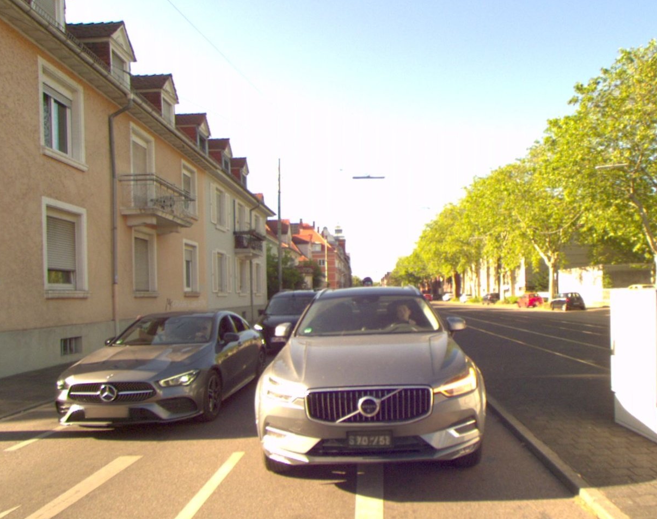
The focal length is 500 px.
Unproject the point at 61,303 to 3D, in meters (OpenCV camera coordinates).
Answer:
(-6.21, 1.10, 12.14)

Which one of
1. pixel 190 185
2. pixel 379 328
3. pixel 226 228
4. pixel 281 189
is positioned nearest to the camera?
pixel 379 328

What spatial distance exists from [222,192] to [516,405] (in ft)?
69.7

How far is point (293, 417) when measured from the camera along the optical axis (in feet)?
11.8

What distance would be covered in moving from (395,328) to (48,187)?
9.71m

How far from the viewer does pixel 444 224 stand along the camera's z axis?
253ft

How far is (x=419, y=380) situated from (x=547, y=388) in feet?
15.4

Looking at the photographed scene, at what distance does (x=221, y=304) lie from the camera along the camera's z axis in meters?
24.4

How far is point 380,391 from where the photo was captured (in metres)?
3.63

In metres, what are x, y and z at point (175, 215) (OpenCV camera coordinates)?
(-5.62, -1.56, 19.14)

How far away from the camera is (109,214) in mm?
14556

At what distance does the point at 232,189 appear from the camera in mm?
26749

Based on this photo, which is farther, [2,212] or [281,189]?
[281,189]

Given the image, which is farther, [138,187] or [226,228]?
[226,228]

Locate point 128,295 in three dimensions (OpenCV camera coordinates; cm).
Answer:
(-594, 113, 1540)

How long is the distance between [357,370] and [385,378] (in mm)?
373

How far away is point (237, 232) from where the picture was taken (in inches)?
1087

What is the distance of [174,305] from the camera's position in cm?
1881

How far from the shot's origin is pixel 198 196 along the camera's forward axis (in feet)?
71.9

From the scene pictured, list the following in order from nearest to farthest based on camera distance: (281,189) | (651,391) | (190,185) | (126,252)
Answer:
(651,391)
(126,252)
(190,185)
(281,189)

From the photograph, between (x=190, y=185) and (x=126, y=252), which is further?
(x=190, y=185)

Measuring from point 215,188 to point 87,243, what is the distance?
11213 millimetres

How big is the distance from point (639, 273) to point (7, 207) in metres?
45.9
